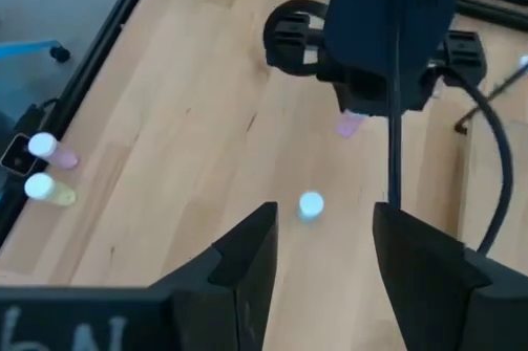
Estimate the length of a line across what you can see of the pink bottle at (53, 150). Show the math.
Actual size ≈ 6.1 cm
Endpoints: (30, 138), (77, 163)
Size in the image = √((77 − 30)² + (163 − 138)²) = 53 px
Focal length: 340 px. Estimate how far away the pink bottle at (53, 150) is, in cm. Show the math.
Depth = focal length × actual size ÷ size in the image = 340 × 6.1 ÷ 53 = 39.1 cm
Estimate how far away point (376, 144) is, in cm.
46.7
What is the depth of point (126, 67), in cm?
48.5
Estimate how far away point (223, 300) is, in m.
0.05
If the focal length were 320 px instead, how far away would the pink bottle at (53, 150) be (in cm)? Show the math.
Depth = focal length × actual size ÷ size in the image = 320 × 6.1 ÷ 53 = 36.8 cm
